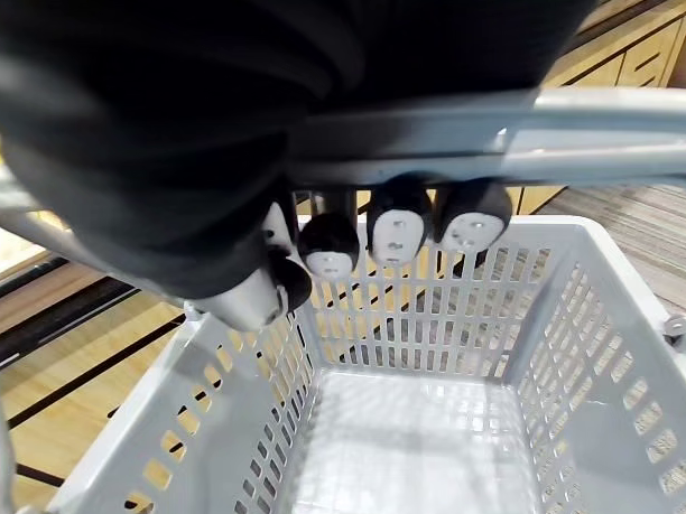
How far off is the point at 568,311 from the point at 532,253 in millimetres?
50

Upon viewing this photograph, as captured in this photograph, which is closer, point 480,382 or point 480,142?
point 480,142

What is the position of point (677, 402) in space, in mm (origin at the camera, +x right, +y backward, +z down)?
(137, -138, 60)

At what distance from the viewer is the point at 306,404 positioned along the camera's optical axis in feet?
1.166

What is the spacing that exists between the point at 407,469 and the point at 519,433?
11.0 centimetres

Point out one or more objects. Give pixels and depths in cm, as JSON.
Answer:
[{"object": "basket handle", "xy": [610, 131], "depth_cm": 7.0}]

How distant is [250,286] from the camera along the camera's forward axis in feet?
0.259

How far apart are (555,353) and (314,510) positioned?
245 millimetres

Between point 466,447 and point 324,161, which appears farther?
point 466,447

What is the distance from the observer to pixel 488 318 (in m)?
0.312

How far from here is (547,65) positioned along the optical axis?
6.4 centimetres

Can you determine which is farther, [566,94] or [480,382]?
[480,382]

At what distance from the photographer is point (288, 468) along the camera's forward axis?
308 millimetres

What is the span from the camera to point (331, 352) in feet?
1.264

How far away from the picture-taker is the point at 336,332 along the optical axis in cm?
37.7

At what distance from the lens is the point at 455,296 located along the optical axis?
44.5 cm

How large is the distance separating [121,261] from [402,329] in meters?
0.376

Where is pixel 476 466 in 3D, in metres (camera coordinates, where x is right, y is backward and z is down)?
(0.121, -0.302, 0.190)
